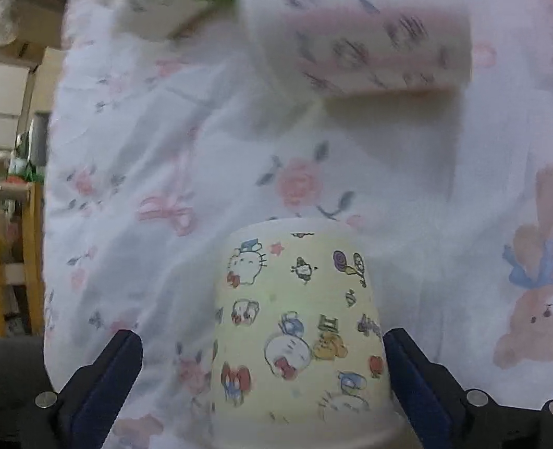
> Locate the floral bedsheet and estimate the distance from the camera (cm).
(455, 232), 11.6 centimeters
> Need depth of point (220, 202) from the camera. In cm, please.
Around 17.4 centimeters
> Less than 5 centimeters from the camera: is that where point (532, 296) is? Answer yes or no.
No
> What distance is the pale yellow cartoon-print paper cup at pixel (300, 346) from the camera at? In cm, please.
Around 8.9 centimeters
